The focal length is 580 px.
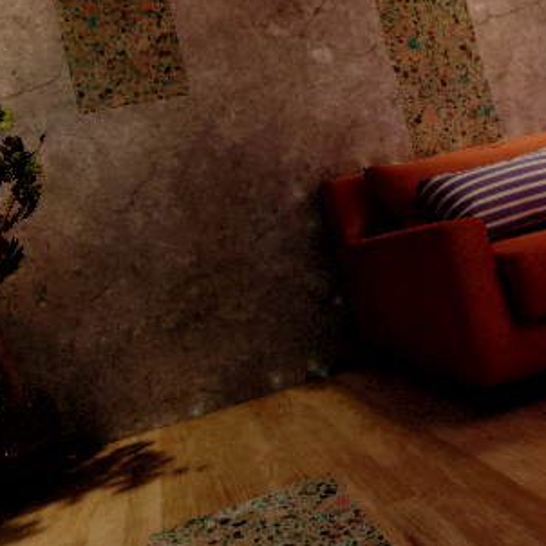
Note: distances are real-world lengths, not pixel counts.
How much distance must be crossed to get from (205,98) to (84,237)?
825 millimetres

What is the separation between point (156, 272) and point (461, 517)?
1.65m

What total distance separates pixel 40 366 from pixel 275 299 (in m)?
1.03

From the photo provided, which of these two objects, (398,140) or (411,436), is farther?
(398,140)

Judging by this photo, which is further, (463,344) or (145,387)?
(145,387)

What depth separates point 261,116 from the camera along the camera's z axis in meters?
2.64

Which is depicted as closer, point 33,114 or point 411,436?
point 411,436

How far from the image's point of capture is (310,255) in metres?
2.69

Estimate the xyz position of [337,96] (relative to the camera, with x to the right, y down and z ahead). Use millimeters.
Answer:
(310, -861, 2716)

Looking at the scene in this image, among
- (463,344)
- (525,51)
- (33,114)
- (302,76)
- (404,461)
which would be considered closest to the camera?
(404,461)

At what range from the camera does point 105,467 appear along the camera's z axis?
223cm

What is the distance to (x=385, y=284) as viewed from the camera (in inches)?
85.7

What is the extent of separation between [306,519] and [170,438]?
1.06m

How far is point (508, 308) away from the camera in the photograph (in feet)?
5.61

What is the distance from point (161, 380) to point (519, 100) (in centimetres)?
225

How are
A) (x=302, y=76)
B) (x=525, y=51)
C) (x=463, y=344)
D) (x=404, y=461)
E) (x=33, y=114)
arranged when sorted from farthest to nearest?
(x=525, y=51) > (x=302, y=76) > (x=33, y=114) > (x=463, y=344) > (x=404, y=461)

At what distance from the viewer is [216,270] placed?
103 inches

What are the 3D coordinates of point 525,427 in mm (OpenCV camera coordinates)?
(691, 413, 1636)

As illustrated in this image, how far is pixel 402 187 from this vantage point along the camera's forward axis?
93.6 inches

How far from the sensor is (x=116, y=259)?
252 cm

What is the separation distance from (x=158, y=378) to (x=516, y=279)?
1.55m

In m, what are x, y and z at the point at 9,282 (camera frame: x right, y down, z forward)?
(-1.10, 0.03, 2.44)

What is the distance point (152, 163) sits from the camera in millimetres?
2549
